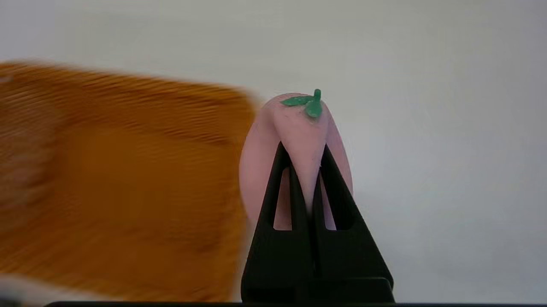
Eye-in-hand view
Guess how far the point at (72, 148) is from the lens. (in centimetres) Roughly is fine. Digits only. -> 38
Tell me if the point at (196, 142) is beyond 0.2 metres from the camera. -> yes
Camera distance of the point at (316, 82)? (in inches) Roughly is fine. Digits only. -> 14
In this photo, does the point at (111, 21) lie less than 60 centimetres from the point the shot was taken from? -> yes
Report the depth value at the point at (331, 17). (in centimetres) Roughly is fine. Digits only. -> 38
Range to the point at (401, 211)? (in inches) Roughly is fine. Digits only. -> 13
